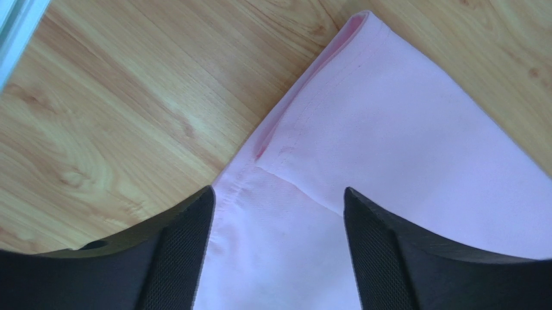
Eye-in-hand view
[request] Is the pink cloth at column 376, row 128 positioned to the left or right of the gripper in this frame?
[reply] right
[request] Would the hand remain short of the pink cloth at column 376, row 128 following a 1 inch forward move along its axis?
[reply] yes
